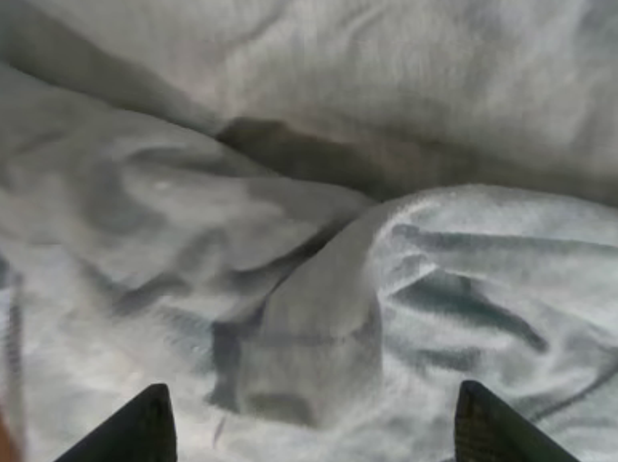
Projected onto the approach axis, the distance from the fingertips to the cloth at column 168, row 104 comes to 62 mm.
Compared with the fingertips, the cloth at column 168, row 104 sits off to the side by 38 mm left.
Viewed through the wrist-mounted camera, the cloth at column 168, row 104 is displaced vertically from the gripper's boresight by 42 mm up.
